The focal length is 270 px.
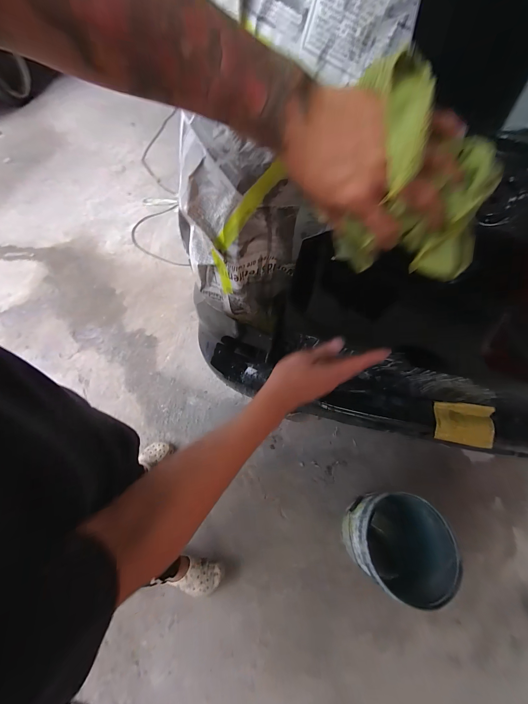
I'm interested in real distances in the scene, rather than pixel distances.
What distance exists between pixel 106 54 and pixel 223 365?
0.553 m

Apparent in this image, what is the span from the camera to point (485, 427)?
64.9 centimetres

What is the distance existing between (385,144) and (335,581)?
1.334 metres

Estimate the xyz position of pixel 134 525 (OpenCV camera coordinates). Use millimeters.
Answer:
(-129, 173, 266)

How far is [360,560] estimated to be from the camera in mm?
907

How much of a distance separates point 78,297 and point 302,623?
6.143ft

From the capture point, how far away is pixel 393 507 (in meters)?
1.052

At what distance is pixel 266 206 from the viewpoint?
1.047 feet

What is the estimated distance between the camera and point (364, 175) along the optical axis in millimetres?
210

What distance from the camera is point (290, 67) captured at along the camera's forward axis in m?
0.190

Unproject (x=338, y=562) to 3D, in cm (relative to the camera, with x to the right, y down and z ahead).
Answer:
(29.6, 83.0, 105.5)

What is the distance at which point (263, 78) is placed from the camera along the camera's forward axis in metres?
0.188

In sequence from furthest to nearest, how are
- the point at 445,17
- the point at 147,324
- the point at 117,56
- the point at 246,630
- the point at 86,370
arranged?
the point at 147,324
the point at 86,370
the point at 246,630
the point at 445,17
the point at 117,56

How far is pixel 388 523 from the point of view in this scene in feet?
3.371

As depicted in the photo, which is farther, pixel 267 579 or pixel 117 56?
pixel 267 579

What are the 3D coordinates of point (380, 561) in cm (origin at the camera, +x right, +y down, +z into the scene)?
(41.8, 75.0, 95.6)

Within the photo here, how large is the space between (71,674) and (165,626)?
1.040m

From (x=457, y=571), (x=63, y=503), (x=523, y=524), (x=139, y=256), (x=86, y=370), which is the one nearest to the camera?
(x=63, y=503)

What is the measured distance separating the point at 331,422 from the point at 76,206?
2.144m

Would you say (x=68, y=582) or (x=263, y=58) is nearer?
(x=263, y=58)

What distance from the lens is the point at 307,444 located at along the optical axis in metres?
1.291

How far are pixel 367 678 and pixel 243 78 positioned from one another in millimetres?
1499

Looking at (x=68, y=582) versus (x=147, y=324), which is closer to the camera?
(x=68, y=582)
